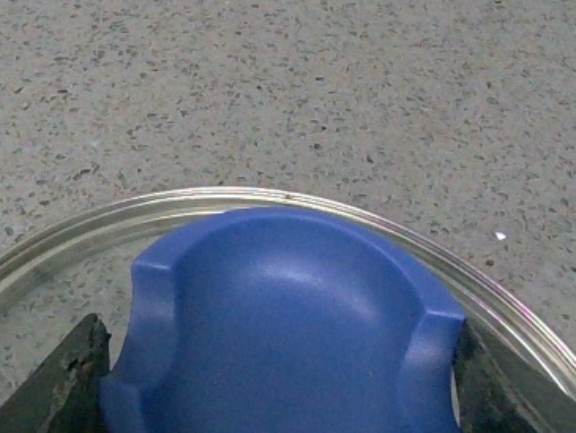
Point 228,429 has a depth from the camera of 92 millimeters.
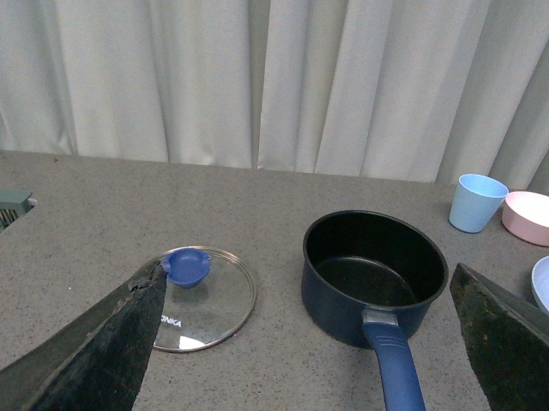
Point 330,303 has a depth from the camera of 355 millimeters.
